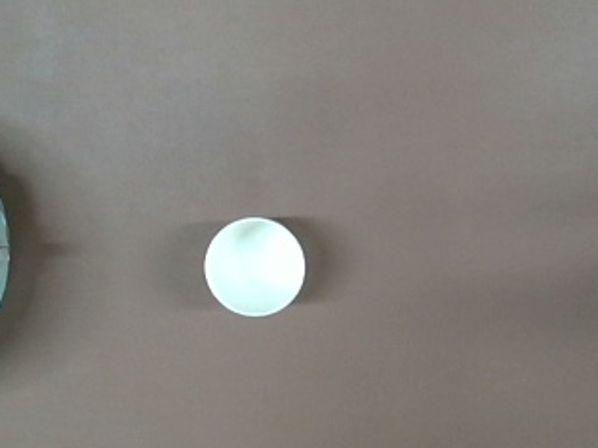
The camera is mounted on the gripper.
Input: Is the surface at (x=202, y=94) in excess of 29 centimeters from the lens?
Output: yep
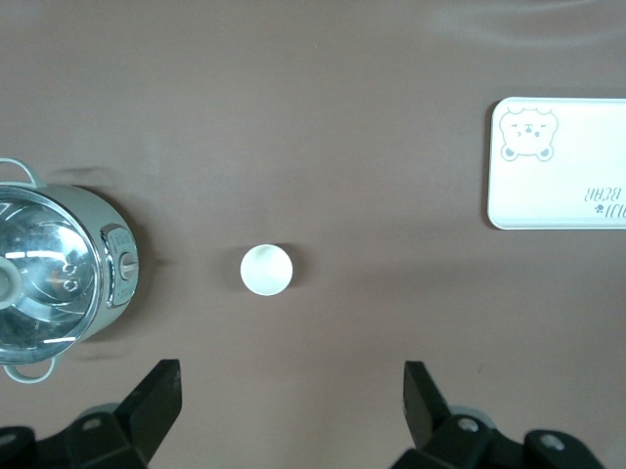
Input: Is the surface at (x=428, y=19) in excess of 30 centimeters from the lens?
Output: yep
